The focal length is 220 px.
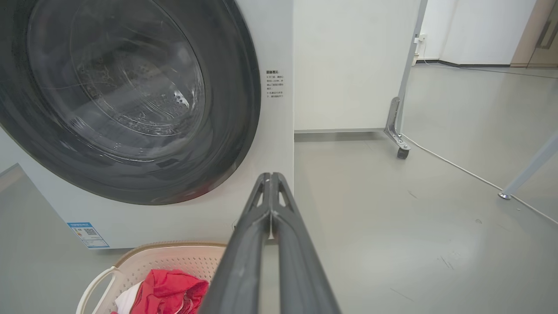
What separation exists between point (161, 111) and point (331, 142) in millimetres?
906

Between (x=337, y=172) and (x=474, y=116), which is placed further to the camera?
(x=474, y=116)

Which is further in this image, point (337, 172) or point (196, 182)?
point (337, 172)

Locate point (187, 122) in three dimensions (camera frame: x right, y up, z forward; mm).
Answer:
(-186, 103, 435)

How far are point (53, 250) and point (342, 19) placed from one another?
1294 mm

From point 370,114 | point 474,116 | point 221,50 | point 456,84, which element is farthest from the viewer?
point 456,84

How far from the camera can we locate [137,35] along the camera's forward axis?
363 millimetres

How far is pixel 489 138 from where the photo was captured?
1123 millimetres

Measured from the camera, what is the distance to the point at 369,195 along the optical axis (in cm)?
80.8

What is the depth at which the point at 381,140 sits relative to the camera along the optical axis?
3.833 ft

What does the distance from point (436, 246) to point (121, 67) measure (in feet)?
2.89

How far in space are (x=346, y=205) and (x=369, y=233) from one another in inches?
5.30

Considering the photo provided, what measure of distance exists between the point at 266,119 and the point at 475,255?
0.68 m

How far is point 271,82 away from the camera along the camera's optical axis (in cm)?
38.8

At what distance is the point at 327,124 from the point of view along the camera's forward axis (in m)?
1.06

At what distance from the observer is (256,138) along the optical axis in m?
0.44

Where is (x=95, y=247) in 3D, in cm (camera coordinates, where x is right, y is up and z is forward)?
(-52.7, -21.6, 59.8)

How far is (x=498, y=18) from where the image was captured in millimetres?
2280

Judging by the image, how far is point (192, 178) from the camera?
0.45 metres

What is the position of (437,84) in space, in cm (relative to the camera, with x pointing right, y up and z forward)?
(159.1, 88.8, 210.9)

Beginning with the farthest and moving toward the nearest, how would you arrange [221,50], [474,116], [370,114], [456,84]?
[456,84], [474,116], [370,114], [221,50]

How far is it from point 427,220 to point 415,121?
929mm

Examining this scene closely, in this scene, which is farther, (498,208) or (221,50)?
(498,208)
